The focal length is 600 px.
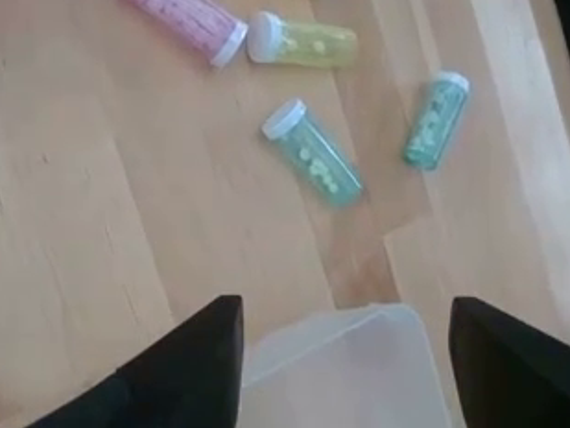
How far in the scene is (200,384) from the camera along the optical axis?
2.84 inches

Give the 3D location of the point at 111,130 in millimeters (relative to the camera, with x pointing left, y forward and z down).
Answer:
(85, 294, -41)

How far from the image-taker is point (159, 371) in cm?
7.2

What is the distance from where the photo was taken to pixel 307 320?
0.336 m

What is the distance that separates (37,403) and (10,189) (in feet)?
0.318

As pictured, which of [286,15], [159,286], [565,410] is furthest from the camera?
[286,15]

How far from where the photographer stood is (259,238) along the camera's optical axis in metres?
0.327

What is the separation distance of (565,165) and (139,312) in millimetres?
352

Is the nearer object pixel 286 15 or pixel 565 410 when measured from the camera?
pixel 565 410

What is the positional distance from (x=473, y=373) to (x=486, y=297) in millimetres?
339

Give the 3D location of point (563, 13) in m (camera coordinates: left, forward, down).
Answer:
(-0.226, 0.473, -0.162)

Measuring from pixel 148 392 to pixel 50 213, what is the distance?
23.0 cm

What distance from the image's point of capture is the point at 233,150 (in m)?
0.324

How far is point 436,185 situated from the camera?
15.54 inches

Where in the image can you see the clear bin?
(347, 423)

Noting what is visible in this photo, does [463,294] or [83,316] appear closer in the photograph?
[83,316]

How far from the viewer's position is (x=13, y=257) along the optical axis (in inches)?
10.52

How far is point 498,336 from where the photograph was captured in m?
0.082
